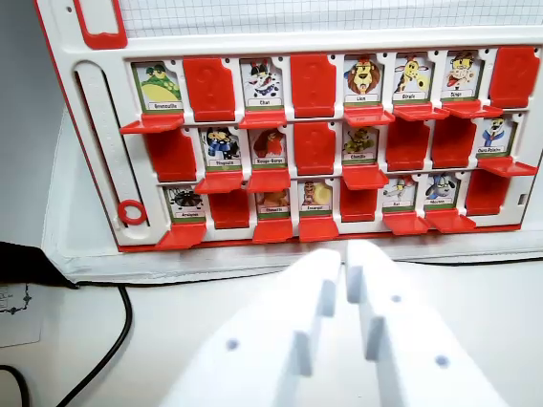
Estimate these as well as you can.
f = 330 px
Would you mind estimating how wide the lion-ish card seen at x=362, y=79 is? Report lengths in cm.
2.4 centimetres.
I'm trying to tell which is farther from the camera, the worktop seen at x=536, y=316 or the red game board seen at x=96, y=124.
The worktop.
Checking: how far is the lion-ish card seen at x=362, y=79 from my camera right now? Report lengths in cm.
21.3 centimetres.
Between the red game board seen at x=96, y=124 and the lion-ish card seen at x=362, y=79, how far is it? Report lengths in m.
0.172 metres.
